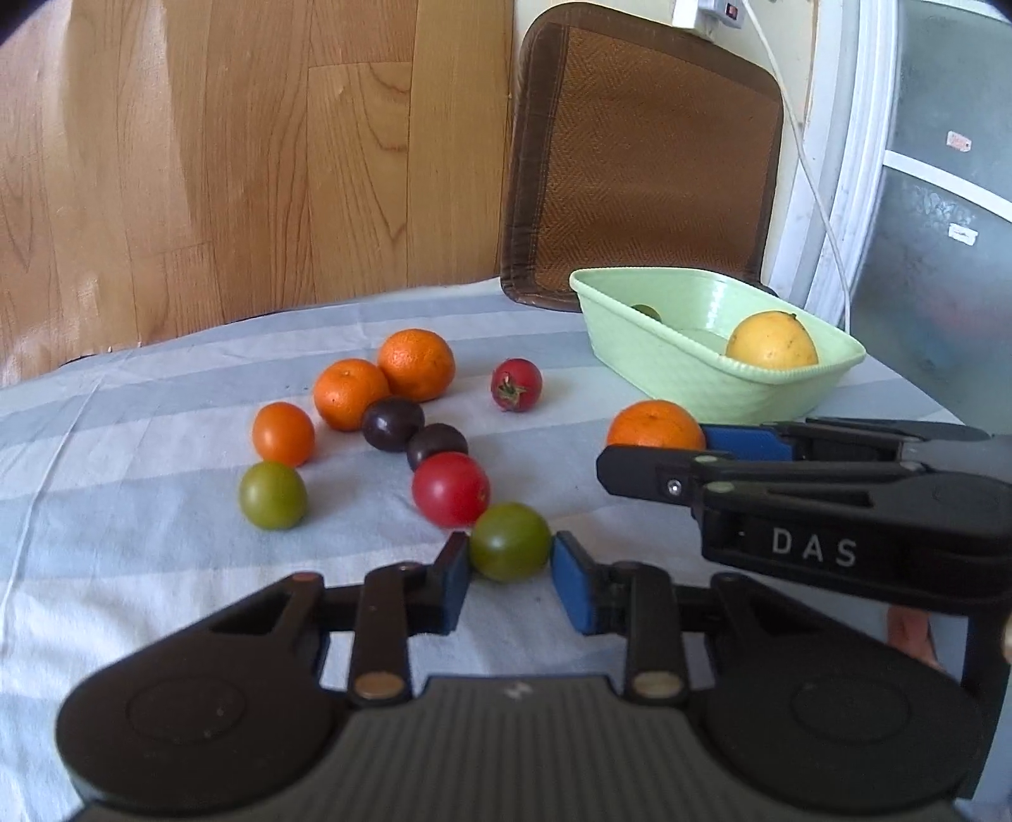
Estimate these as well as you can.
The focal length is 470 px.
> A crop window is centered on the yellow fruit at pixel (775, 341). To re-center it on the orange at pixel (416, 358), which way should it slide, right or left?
left
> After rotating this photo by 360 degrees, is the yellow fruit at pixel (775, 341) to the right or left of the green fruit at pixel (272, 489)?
right
